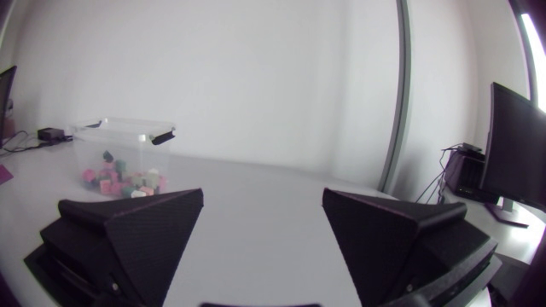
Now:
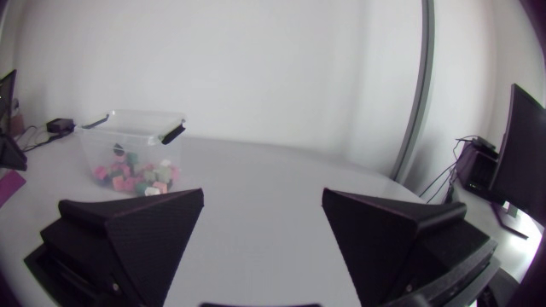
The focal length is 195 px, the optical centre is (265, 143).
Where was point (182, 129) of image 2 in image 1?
[172, 136]
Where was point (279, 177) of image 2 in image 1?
[265, 190]
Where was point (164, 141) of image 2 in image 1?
[154, 142]
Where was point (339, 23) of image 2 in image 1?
[321, 45]
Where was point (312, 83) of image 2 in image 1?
[296, 102]
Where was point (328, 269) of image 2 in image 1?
[321, 269]
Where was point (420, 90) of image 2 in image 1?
[400, 102]
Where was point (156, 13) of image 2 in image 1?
[152, 32]
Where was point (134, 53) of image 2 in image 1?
[128, 69]
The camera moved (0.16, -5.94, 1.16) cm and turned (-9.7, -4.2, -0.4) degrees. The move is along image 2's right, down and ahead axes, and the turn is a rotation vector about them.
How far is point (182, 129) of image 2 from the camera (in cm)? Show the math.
Match in image 1: (172, 136)
Lens distortion: too large to triangulate
Depth by eye ≈ 42.6 cm
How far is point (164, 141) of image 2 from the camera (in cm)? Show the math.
Match in image 1: (154, 142)
Lens distortion: too large to triangulate
Depth by eye ≈ 34.3 cm
